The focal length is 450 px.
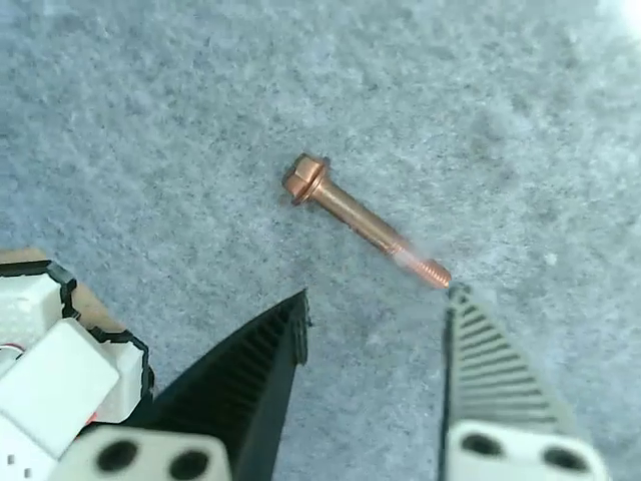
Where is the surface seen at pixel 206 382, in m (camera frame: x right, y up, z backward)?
(-0.024, -0.030, -0.097)

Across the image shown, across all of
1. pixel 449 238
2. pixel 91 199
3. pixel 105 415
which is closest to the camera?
pixel 449 238

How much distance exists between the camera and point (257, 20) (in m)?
0.144

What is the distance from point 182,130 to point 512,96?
0.376ft

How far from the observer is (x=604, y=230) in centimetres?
15.1

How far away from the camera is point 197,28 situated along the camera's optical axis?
15.0 centimetres

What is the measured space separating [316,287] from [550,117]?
10.6 centimetres

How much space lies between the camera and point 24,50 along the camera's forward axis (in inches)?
6.64

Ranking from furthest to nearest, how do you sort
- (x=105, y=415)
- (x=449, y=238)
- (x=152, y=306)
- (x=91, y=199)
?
1. (x=105, y=415)
2. (x=152, y=306)
3. (x=91, y=199)
4. (x=449, y=238)

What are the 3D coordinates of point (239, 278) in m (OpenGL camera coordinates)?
(-0.036, -0.017, -0.200)

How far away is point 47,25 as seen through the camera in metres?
0.162

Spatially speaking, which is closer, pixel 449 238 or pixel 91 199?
pixel 449 238

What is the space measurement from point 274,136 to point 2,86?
0.372ft

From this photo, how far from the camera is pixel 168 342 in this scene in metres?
0.234

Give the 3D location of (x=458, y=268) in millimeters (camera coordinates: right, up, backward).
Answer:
(52, -10, -171)

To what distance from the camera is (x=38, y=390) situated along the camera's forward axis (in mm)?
193

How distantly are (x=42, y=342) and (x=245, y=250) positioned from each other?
99 mm

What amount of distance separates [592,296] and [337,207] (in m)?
0.097

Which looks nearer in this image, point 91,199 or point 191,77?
point 191,77

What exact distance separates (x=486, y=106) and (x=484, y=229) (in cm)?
4.3

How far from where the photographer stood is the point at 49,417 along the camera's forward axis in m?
0.195

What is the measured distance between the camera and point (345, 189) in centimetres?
16.6

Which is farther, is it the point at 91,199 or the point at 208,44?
the point at 91,199
